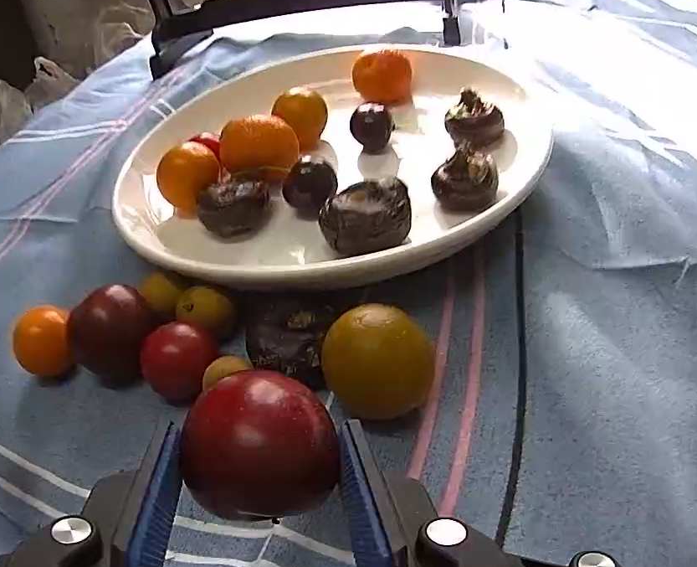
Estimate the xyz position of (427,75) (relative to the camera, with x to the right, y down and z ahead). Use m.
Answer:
(0.061, -0.150, 0.352)

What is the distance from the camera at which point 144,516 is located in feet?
0.26

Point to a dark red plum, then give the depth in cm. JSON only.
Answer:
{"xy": [260, 442], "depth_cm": 10.7}

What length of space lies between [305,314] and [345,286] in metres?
0.02

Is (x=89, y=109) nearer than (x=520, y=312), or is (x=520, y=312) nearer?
(x=520, y=312)

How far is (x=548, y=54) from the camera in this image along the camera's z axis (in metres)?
0.42

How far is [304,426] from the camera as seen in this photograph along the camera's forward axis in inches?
4.40

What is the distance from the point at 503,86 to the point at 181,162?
0.675 ft

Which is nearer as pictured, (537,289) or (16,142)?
(537,289)

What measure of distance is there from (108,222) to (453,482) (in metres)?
0.25

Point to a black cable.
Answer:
(520, 404)

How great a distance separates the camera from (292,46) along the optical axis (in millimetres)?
525

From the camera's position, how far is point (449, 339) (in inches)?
8.27

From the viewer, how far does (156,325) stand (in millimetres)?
215

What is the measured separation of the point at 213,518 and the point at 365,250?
12.8 centimetres

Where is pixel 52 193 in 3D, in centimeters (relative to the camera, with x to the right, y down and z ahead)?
(-24.3, -7.8, 37.4)

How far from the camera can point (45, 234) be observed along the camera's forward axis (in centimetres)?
32.9

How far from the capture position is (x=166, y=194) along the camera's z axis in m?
0.28

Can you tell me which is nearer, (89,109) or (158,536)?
(158,536)
